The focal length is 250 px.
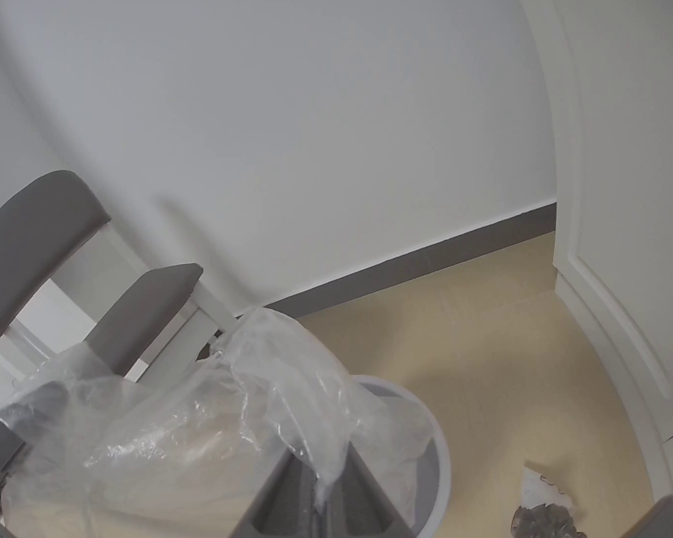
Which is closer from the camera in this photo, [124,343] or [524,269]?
[124,343]

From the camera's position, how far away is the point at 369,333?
65.6 centimetres

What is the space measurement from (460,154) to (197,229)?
70.7 cm

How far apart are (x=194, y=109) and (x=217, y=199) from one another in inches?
8.96

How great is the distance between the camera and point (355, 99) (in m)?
0.487

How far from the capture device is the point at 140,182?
0.569 m

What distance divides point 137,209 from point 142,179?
0.100m

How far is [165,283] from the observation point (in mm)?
297

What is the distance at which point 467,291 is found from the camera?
0.615 metres

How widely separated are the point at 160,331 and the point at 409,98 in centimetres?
60.7

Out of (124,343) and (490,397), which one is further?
(490,397)

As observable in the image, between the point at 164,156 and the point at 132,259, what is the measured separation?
0.271 meters

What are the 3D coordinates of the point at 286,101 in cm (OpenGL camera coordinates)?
(-9.9, 36.0, -48.8)

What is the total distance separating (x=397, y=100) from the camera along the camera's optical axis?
1.589ft

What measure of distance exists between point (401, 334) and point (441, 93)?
55.8 cm

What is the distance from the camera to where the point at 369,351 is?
610 mm

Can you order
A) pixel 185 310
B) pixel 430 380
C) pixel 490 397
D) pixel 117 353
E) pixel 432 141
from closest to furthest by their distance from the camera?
pixel 117 353 < pixel 185 310 < pixel 490 397 < pixel 430 380 < pixel 432 141

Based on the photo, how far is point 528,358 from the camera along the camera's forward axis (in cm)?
41.4

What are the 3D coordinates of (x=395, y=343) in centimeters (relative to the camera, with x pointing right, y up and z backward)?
(14.6, -17.8, -59.5)

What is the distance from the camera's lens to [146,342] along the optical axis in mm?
230

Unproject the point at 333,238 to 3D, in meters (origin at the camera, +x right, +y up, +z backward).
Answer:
(-0.008, 0.082, -0.681)

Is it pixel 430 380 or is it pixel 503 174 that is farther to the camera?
pixel 503 174

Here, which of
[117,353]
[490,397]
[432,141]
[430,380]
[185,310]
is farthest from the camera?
[432,141]
